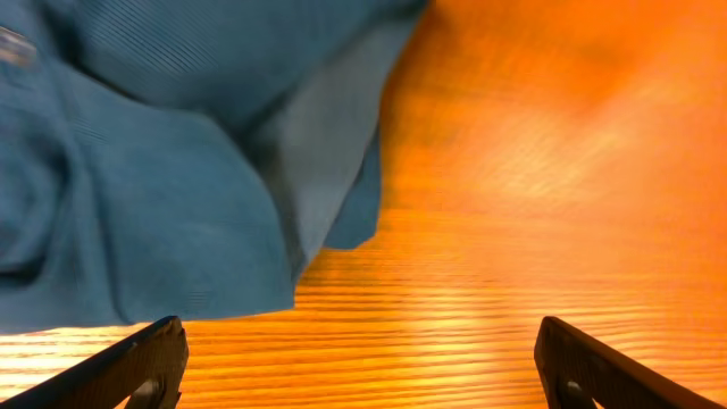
**Question:** Would you say the table at (568, 125) lies more than 400 millimeters from where the camera is? (Y/N)
**Answer:** N

**Question:** Estimate how far from the lens pixel (603, 86) is. Reply in plain English.
**Answer:** Estimated at 220 millimeters.

**Question:** Distance of the table at (568, 125) relative to pixel (334, 290)? Reply in plain English.
**Answer:** Around 171 millimeters.

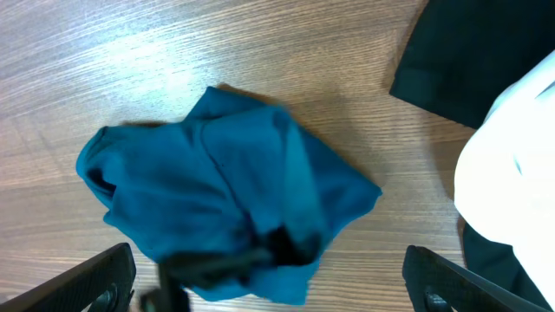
**Question:** Would you say pixel (411, 26) lies more than 280 millimeters from where the camera is? (Y/N)
**Answer:** N

**Question:** Estimate how far from the lens pixel (176, 159) is. Reply in plain English.
**Answer:** Estimated at 291 millimeters.

**Question:** Distance of pixel (466, 224) relative to the black cloth at (469, 52)? Reply in plain English.
**Answer:** Around 161 millimeters.

